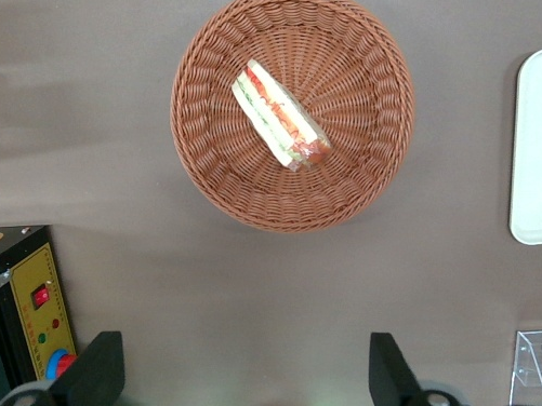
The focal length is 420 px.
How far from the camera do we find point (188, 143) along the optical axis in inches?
20.75

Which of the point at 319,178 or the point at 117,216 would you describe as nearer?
the point at 319,178

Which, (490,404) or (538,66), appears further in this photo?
(490,404)

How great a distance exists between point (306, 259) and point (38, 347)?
0.386m

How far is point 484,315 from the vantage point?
0.631 metres

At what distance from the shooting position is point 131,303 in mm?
651

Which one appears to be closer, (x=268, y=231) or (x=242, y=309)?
(x=268, y=231)

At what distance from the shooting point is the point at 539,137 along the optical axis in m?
0.549

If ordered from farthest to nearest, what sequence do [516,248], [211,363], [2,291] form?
[211,363]
[516,248]
[2,291]

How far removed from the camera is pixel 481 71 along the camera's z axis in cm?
52.9

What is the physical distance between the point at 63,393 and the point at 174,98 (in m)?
0.433

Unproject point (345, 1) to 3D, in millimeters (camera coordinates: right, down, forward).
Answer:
(83, -223, 462)

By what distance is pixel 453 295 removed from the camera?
0.624 metres

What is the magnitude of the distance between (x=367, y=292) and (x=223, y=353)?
249 mm

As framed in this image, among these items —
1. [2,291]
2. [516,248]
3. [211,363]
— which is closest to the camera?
[2,291]

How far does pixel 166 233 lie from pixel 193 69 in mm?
242

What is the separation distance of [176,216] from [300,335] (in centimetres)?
26.5

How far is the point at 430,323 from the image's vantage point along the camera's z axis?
63.9 centimetres

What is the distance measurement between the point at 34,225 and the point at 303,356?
45.5 cm

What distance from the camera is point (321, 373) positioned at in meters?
0.675

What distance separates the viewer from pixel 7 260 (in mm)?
520

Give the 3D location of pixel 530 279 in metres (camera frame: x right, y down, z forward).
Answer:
(0.386, 0.113, 0.610)

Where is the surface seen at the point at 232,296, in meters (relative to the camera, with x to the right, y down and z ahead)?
(-0.059, 0.143, 0.640)
